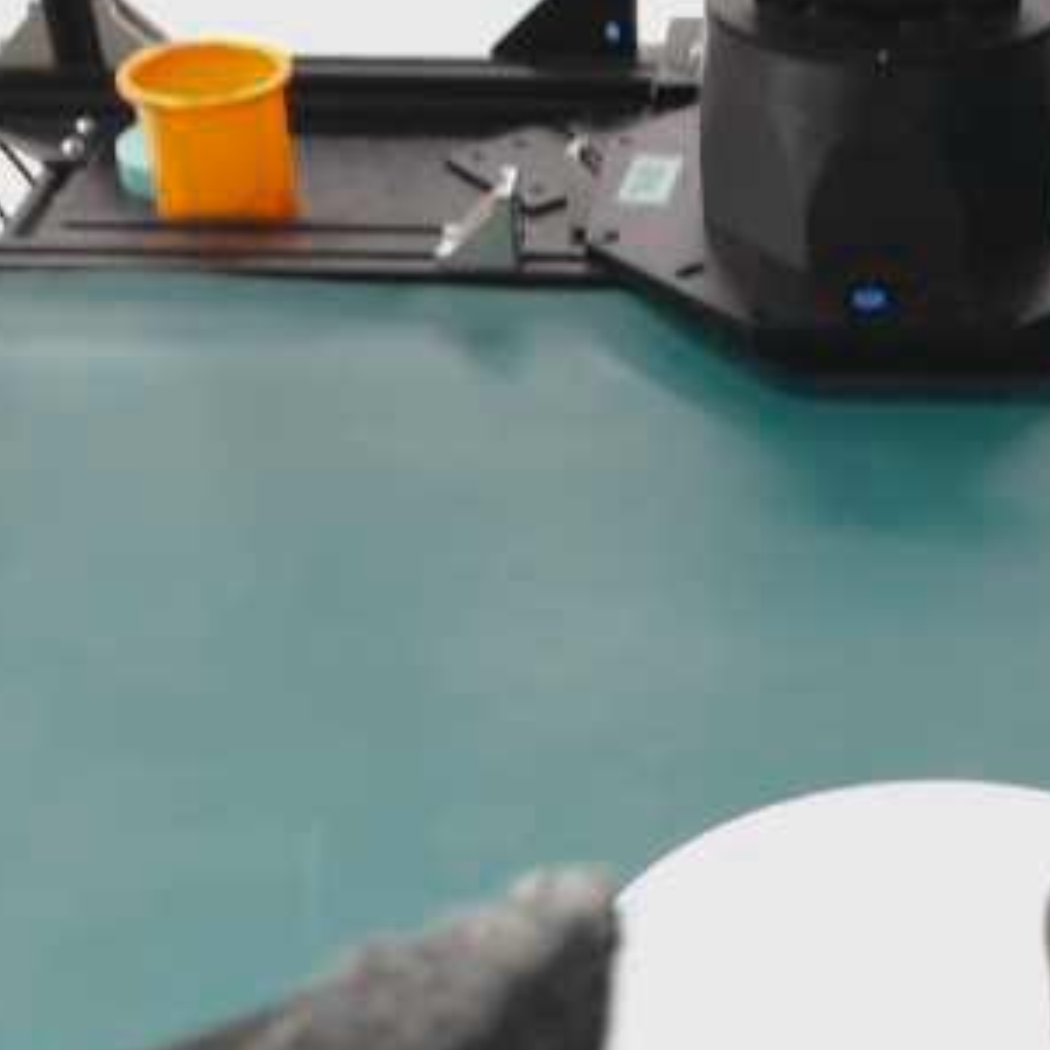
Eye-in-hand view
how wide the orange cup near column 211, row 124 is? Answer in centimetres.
6.0 centimetres

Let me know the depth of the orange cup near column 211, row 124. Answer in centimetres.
82.4 centimetres

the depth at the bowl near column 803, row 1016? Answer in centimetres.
47.6 centimetres

